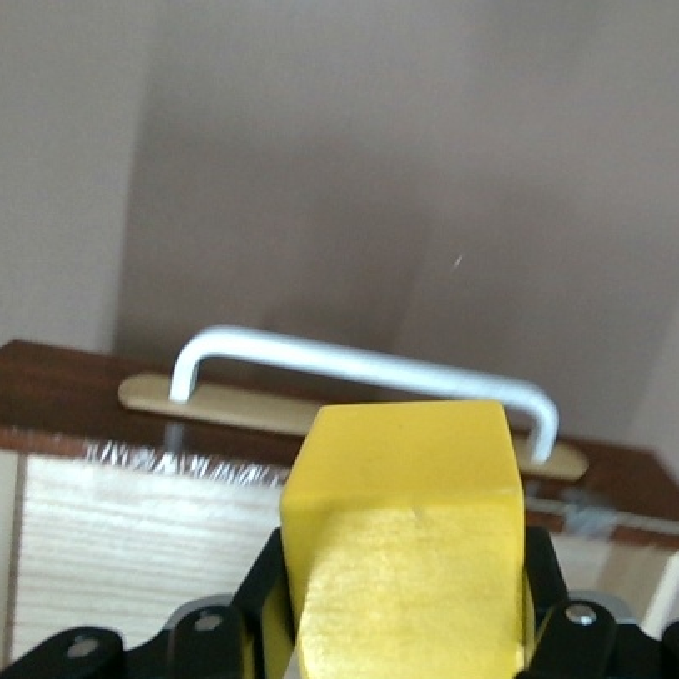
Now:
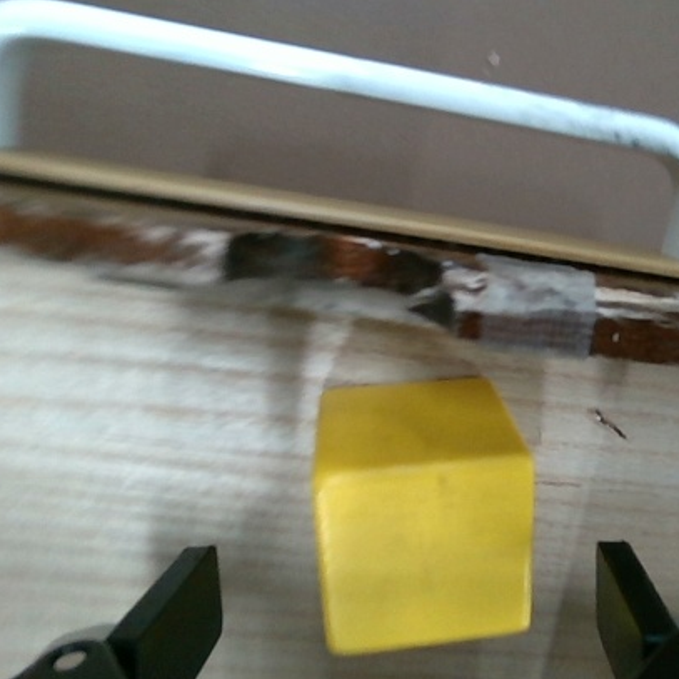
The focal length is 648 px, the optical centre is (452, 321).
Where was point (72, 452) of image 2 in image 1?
[194, 527]
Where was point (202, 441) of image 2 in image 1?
[267, 524]
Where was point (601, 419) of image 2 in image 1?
hidden
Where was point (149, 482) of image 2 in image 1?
[235, 544]
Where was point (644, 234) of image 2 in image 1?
[553, 375]
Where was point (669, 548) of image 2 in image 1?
hidden
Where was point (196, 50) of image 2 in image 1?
[293, 362]
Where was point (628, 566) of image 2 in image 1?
on the gripper
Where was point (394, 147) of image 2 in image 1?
[388, 314]
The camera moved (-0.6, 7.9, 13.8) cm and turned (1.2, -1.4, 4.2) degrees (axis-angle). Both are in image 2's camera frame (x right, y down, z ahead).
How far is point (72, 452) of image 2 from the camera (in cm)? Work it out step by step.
Same point in image 1: (194, 527)
Lens distortion: small
Without the rotation = (194, 527) rotated by (-1.2, 1.4, -4.2) degrees = (227, 558)
Parallax in x = 227 − 72 = 155 px
Pixels from centre = 227 − 452 = -225 px
Depth = (focal length × move right − pixels from centre × move ahead) ÷ parallax = (648 × (-0.6) − (-225) × 13.8) ÷ 155 = (-388.8 − (-3105)) ÷ 155 = 2716.2 ÷ 155 = 17.5 cm
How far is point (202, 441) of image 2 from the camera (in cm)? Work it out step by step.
Same point in image 1: (267, 524)
Lens distortion: small
Without the rotation = (267, 524) rotated by (-1.2, 1.4, -4.2) degrees = (299, 550)
Parallax in y = 550 − 441 = 109 px
Pixels from centre = 550 − 321 = 229 px
Depth = (focal length × move down − pixels from centre × move ahead) ÷ parallax = (648 × 7.9 − 229 × 13.8) ÷ 109 = (5119.2 − 3160.2) ÷ 109 = 1959 ÷ 109 = 18.0 cm
